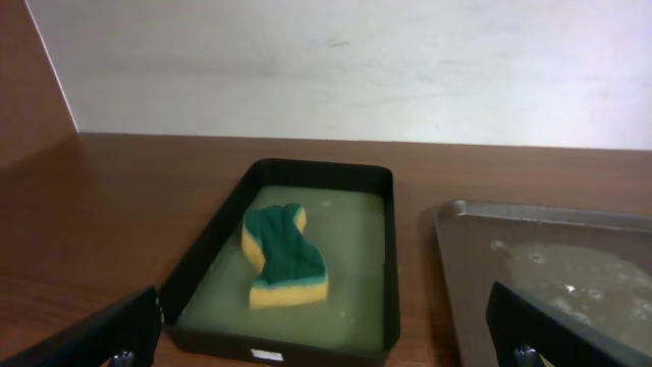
The spot at pixel (291, 226) is less than 30 inches from camera, true?
[A] No
[B] Yes
-> B
What's the depth of the spot at pixel (413, 351) in this frame?
[A] 5.3 inches
[B] 2.7 inches
[C] 10.3 inches
-> C
How far from the camera would you say the spot at pixel (324, 24) is?
[A] 12.1 inches
[B] 21.1 inches
[C] 37.1 inches
-> B
I want to know how far the spot at pixel (491, 106) is from the spot at pixel (291, 226).
[A] 36.5 inches
[B] 17.3 inches
[C] 53.0 inches
[D] 25.2 inches
-> B
